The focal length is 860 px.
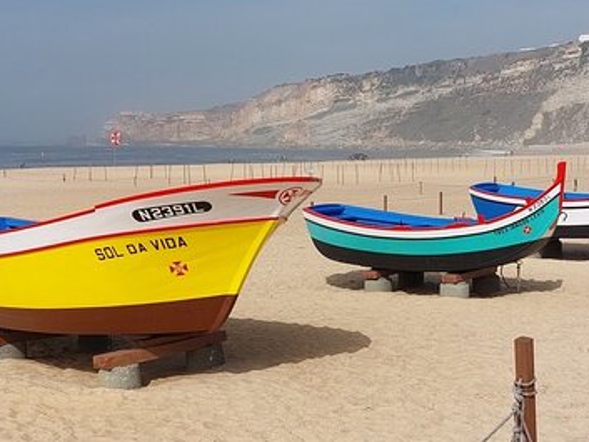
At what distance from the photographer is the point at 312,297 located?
13422 millimetres

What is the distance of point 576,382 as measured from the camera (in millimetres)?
8198

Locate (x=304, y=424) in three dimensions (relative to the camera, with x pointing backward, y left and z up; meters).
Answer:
(-7.38, -0.09, -1.73)

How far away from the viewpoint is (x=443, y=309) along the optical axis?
12150 millimetres

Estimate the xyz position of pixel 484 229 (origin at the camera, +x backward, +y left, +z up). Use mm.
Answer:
(-12790, -2865, -127)

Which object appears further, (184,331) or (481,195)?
(481,195)

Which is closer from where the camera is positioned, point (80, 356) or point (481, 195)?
point (80, 356)

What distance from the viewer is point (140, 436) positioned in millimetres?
7217

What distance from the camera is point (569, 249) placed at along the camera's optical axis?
18.3 m

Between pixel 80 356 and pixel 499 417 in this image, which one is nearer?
pixel 499 417

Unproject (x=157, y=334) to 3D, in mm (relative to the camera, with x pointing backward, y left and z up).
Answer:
(-8824, 1357, -1136)

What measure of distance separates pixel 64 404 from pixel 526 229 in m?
7.34

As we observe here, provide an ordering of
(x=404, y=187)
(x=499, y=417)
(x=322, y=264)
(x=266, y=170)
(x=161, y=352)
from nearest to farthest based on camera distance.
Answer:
(x=499, y=417) < (x=161, y=352) < (x=322, y=264) < (x=404, y=187) < (x=266, y=170)

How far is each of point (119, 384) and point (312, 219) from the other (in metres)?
6.35

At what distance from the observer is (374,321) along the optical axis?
11.5 meters

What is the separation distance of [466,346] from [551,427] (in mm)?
2921

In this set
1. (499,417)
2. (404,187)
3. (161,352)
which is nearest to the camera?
(499,417)

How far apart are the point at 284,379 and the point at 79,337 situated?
2.87m

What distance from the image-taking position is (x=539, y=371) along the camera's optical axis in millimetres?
8601

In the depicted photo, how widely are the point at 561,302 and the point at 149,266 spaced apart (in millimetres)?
6615

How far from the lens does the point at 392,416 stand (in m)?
7.49

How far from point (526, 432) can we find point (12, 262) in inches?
238

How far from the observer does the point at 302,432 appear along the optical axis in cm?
716
